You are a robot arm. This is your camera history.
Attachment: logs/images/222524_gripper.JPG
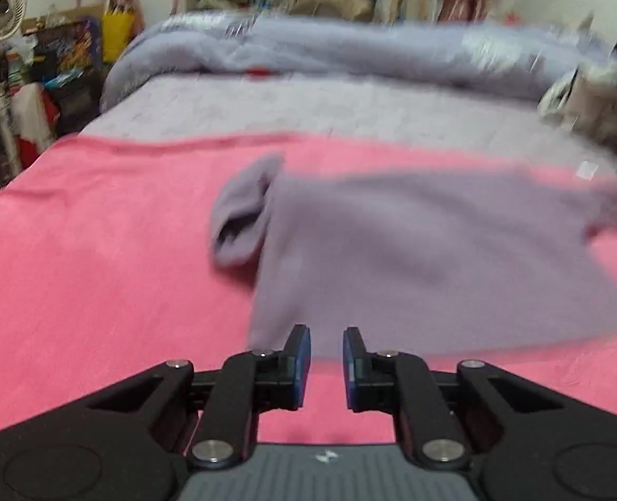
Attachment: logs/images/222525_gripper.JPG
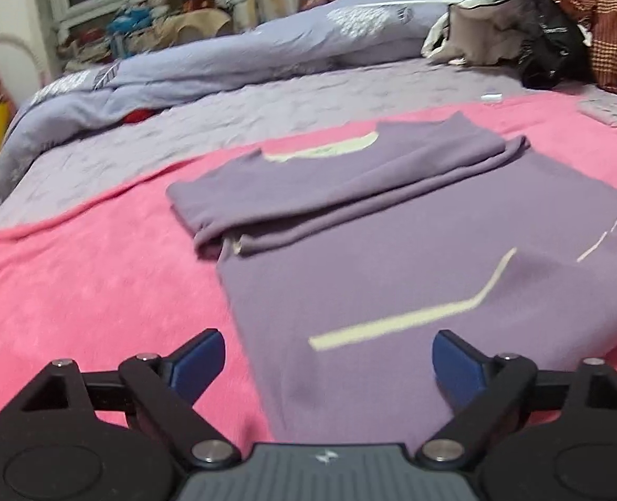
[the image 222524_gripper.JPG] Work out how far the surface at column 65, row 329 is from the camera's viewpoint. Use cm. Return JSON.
{"result_cm": 24.4}
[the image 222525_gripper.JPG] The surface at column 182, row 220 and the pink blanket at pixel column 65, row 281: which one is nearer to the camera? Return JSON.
{"result": "pink blanket at pixel column 65, row 281"}
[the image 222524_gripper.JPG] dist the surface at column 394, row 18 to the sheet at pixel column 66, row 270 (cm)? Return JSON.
{"result_cm": 247.2}
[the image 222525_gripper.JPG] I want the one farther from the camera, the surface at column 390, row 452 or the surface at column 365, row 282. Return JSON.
{"result": "surface at column 365, row 282"}
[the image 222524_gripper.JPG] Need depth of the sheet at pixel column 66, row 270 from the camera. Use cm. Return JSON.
{"result_cm": 29.8}
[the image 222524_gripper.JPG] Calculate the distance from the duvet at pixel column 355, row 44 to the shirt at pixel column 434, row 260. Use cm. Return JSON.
{"result_cm": 89.9}
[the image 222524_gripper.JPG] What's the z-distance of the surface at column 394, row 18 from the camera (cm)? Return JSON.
{"result_cm": 213.0}
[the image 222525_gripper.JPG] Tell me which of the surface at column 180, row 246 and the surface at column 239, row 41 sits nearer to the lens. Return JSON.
{"result": "surface at column 180, row 246"}
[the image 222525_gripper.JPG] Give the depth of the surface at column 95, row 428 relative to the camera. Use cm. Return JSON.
{"result_cm": 6.2}
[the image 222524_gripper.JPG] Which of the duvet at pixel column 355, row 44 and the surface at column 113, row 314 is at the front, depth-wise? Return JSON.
{"result": "surface at column 113, row 314"}
